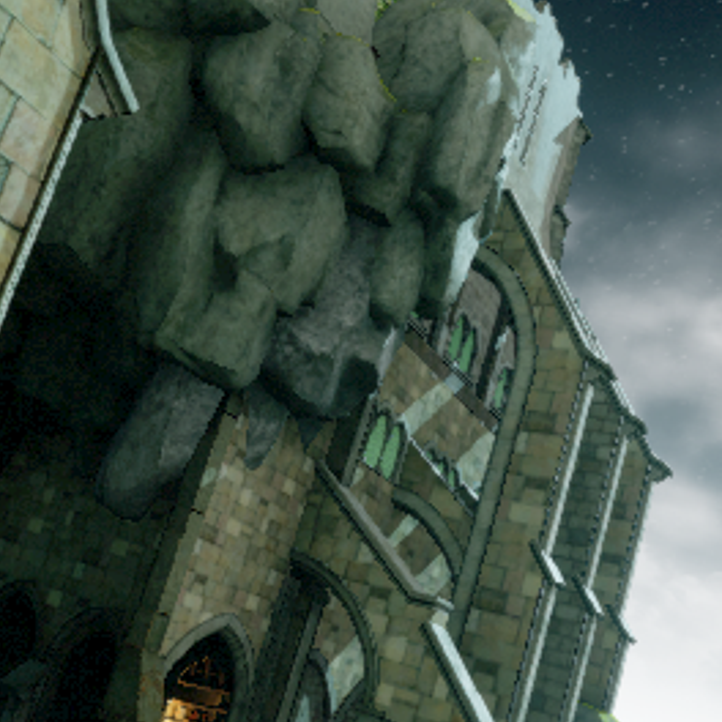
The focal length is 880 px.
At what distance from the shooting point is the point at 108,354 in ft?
68.6

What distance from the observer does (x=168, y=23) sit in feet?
68.7

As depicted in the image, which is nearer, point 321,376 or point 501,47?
point 321,376

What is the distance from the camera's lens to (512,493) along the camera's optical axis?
25.0 metres

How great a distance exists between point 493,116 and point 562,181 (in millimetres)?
17705

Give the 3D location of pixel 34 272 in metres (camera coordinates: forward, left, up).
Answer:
(21.05, 7.79, 1.98)

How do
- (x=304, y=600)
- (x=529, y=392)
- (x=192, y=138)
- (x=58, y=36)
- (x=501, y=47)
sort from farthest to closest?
1. (x=529, y=392)
2. (x=501, y=47)
3. (x=304, y=600)
4. (x=192, y=138)
5. (x=58, y=36)

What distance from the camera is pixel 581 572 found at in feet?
89.2

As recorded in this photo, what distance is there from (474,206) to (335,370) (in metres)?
5.20

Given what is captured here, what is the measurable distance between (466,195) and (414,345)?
6443 millimetres

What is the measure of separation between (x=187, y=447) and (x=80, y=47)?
1108cm

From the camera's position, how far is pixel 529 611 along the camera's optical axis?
23166mm

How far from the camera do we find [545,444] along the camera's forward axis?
82.5 ft

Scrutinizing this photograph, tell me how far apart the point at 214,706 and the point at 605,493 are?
1413 cm

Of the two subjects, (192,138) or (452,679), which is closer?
(452,679)

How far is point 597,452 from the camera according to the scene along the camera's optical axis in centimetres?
2878

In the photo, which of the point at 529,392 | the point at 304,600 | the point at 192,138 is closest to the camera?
the point at 192,138

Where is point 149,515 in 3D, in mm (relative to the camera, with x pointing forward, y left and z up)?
(20217, 5017, -3740)

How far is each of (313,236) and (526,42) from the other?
871 cm

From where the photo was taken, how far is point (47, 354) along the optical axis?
2144 cm

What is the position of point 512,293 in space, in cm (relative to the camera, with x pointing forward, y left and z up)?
(2790, -467, 186)

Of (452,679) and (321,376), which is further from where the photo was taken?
(321,376)

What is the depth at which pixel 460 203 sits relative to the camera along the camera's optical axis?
860 inches
